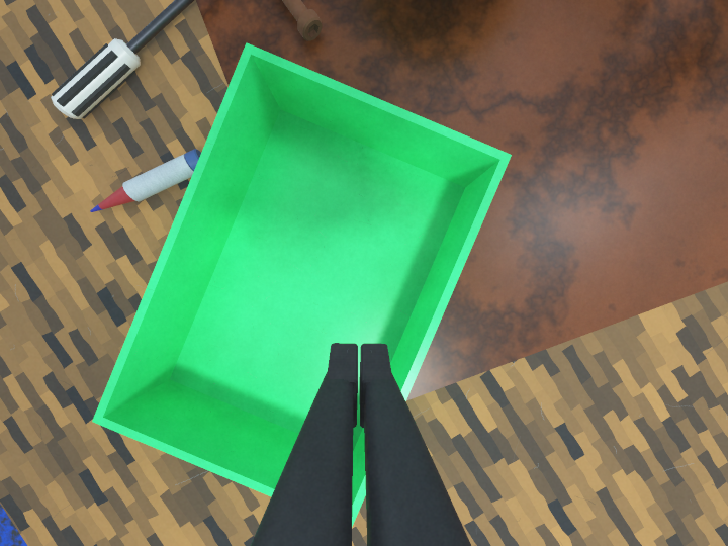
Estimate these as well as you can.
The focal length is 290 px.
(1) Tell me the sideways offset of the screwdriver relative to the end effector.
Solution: Left 0.188 m
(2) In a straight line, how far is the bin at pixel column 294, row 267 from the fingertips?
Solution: 0.156 m
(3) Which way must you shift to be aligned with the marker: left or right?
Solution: Left
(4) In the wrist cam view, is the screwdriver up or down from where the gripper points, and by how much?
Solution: Up 0.122 m
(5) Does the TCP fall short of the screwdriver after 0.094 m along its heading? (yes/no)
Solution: Yes
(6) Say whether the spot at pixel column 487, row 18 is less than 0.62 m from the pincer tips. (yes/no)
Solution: Yes
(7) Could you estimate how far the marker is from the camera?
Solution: 0.224 m
